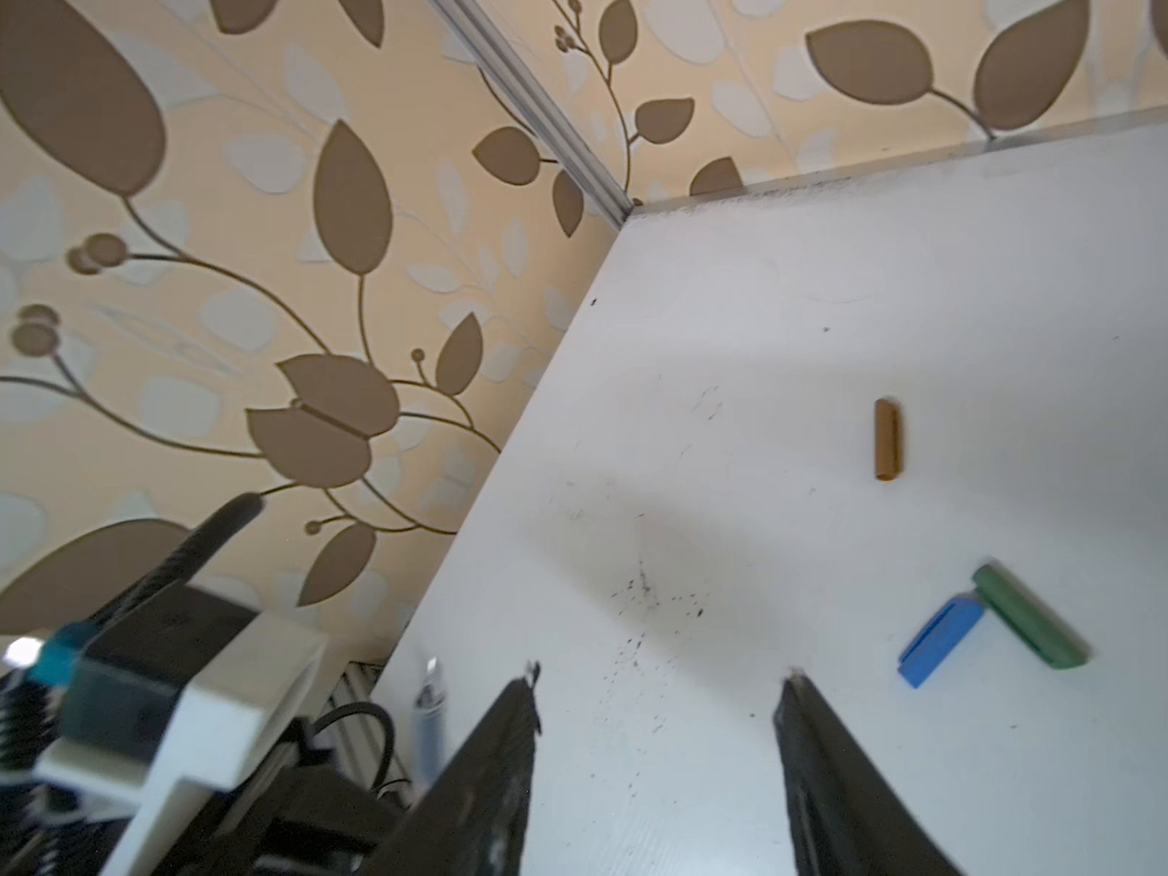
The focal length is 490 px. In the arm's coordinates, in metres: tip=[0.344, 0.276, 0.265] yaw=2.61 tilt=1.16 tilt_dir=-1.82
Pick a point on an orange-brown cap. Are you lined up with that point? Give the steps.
Orange-brown cap: pixel (888, 441)
Where the gripper would land if lowered vertically: (902, 761)
Error right in the image ≈ 0.043 m (measured in the arm's xy plane; from this camera angle, the point appears left of the landing spot)
Error up in the image ≈ 0.177 m
Image right, in the arm's axes = (cos(yaw), sin(yaw)) = (cos(2.61), sin(2.61)) = (-0.862, 0.507)
Image up, in the arm's axes = (-sin(yaw), cos(yaw)) = (-0.507, -0.862)
Move = error right × image right + error up × image up = 0.043 × (-0.862, 0.507) + 0.177 × (-0.507, -0.862) = (-0.127, -0.131) m
Target = tip + move = (0.344, 0.276) + (-0.127, -0.131) = (0.217, 0.145) m
Distance to move = √((-0.127)² + (-0.131)²) = 0.182 m
Lined up (within 0.02 m)? 0.182 ≥ 0.02, so no
